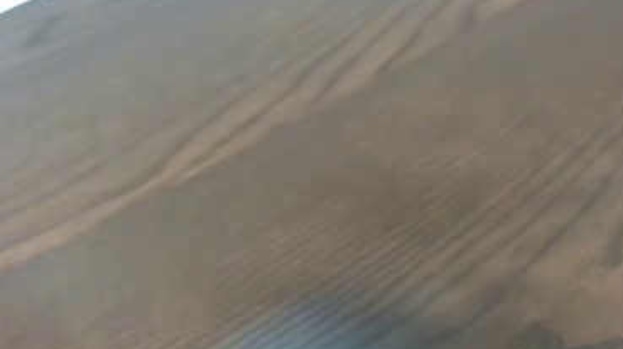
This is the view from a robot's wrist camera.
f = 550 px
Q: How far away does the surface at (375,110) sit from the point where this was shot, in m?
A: Approximately 0.326 m.
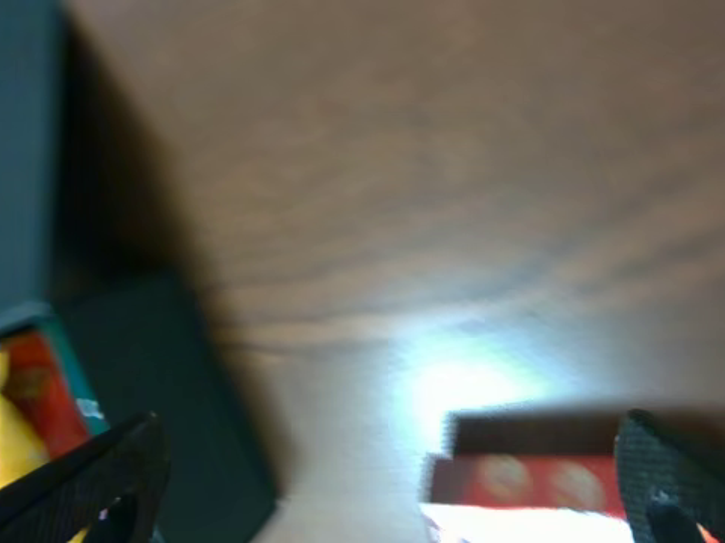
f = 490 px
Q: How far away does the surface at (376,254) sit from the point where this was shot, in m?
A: Approximately 0.245 m.
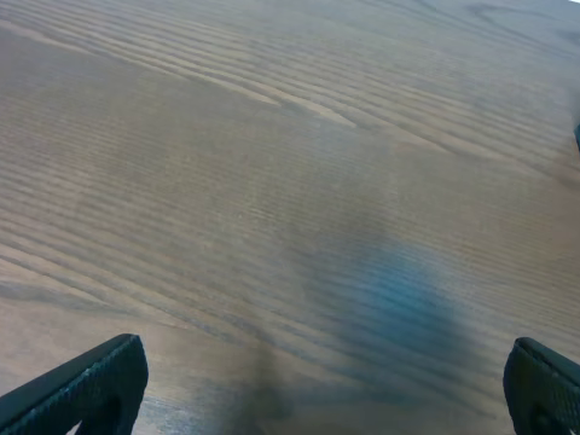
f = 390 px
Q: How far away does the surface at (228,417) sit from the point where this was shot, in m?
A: Approximately 0.180 m.
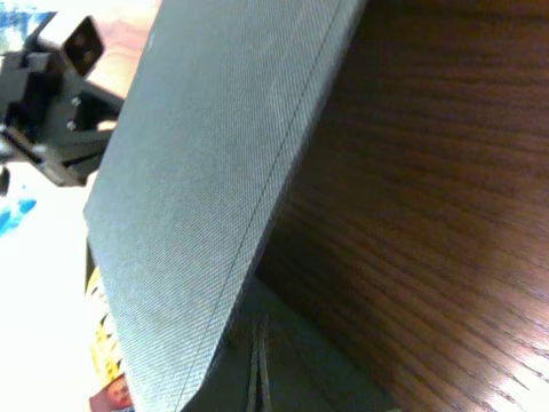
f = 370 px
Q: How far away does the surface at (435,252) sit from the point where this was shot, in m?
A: Approximately 0.128 m.
